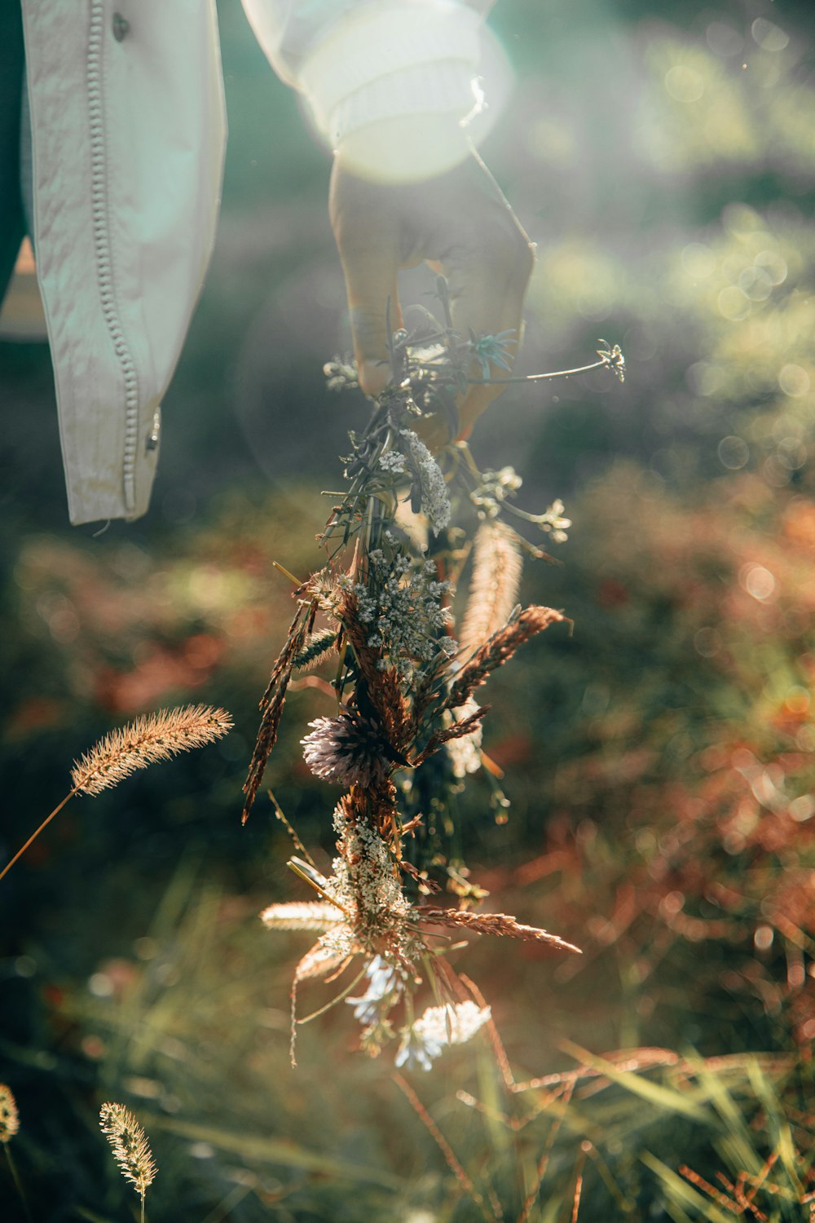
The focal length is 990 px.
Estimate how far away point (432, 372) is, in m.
0.511
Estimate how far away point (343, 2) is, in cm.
53.0
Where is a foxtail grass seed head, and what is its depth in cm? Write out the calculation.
Pixel: (148, 743)
Edge pixels: (71, 778), (225, 712)
Span in the image = √((225 − 71)² + (778 − 712)²) = 168 px
Physical span ≈ 8.3 cm
Depth = focal length × physical span ÷ span in the image = 990 × 8.3 ÷ 168 = 48.9 cm
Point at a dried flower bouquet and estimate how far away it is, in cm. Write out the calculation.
Pixel: (408, 695)
Edge pixels: (378, 1049), (438, 285)
Span in the image = √((438 − 378)² + (1049 − 285)²) = 766 px
Physical span ≈ 35.9 cm
Depth = focal length × physical span ÷ span in the image = 990 × 35.9 ÷ 766 = 46.4 cm
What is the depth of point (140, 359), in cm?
57.3
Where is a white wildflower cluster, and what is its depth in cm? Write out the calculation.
Pixel: (368, 883)
Edge pixels: (340, 806), (398, 943)
Span in the image = √((398 − 340)² + (943 − 806)²) = 149 px
Physical span ≈ 6.7 cm
Depth = focal length × physical span ÷ span in the image = 990 × 6.7 ÷ 149 = 44.5 cm
